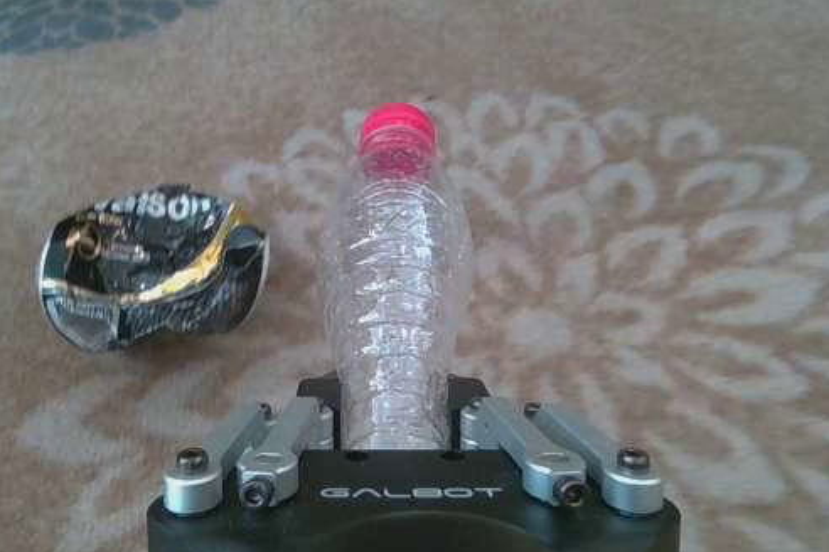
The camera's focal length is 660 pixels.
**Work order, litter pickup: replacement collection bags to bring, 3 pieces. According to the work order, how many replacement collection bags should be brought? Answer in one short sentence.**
The work order calls for 3 replacement collection bags.

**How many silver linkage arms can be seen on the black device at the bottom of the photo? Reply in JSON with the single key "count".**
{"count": 4}

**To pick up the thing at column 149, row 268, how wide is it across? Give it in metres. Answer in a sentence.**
The span of the thing at column 149, row 268 from edge to edge is 0.099 meters.

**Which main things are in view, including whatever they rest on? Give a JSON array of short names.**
["robot gripper", "clear plastic bottle with pink cap", "crushed can", "patterned carpet"]

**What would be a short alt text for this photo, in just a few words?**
Clear bottle in gripper beside crushed can

